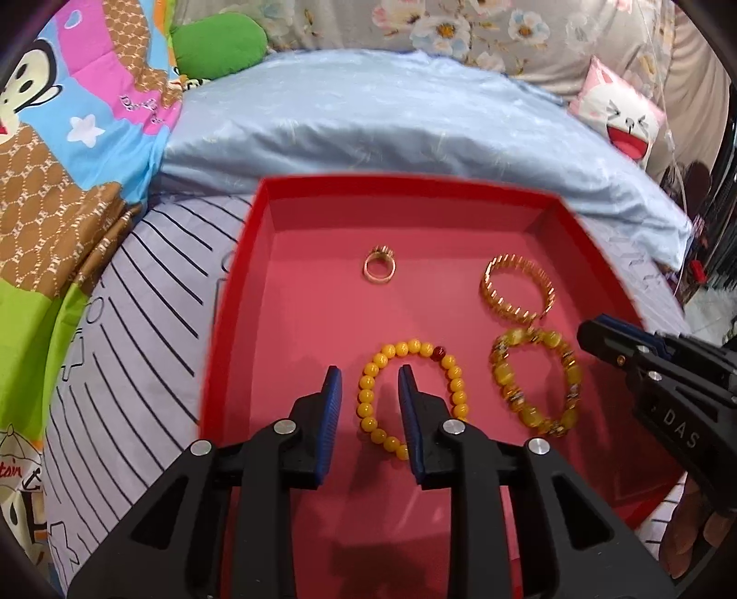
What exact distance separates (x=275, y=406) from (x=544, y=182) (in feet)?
1.337

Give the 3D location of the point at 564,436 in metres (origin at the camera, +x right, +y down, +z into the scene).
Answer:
(0.115, 0.081, 0.124)

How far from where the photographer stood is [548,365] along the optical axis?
15.3 centimetres

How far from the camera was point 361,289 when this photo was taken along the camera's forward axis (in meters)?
0.179

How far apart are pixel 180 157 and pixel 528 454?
1.334 feet

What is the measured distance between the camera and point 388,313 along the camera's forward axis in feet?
0.558

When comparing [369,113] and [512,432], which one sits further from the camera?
[369,113]

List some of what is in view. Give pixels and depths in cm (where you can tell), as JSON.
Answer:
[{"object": "gold cuff", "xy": [518, 290], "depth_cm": 18.6}, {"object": "yellow bead bracelet", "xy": [367, 396]}, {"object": "red tray", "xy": [405, 184], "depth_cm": 18.5}, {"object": "gold ring", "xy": [380, 267]}]

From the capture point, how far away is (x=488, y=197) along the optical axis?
196mm

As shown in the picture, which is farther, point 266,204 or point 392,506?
point 266,204

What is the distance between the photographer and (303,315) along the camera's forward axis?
0.165 metres

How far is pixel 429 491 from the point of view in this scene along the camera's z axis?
0.111m

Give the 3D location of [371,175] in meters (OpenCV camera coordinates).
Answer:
(0.001, -0.083, 0.177)

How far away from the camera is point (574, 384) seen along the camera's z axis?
5.46 inches

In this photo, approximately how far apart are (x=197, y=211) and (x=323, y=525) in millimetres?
267

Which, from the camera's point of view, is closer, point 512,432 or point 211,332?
point 512,432

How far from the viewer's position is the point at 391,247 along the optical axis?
0.202 metres

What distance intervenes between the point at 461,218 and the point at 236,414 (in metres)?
0.203
